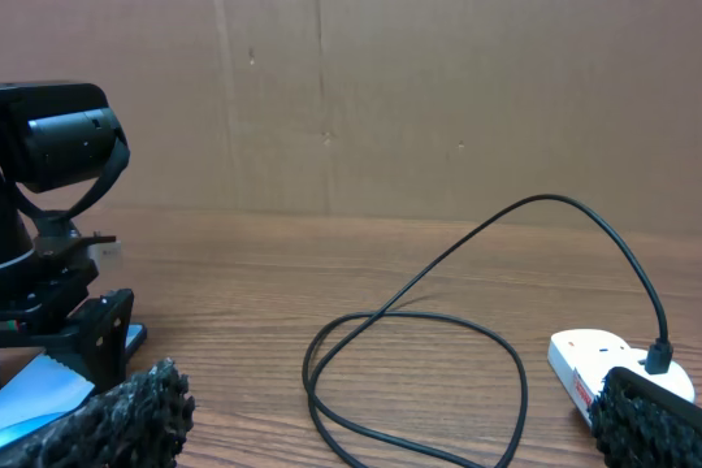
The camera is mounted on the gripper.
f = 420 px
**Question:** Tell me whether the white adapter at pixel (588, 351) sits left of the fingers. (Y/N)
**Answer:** N

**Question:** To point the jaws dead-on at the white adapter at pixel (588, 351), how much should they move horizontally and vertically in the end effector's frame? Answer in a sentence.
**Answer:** The in-plane displacement from the gripper axis to the white adapter at pixel (588, 351) amounts to 5.8 in right and 5.9 in down.

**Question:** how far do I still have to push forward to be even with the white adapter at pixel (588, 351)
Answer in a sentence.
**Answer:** Depth-wise, along the approach, the white adapter at pixel (588, 351) lies in front of the fingers by 7.4 in.

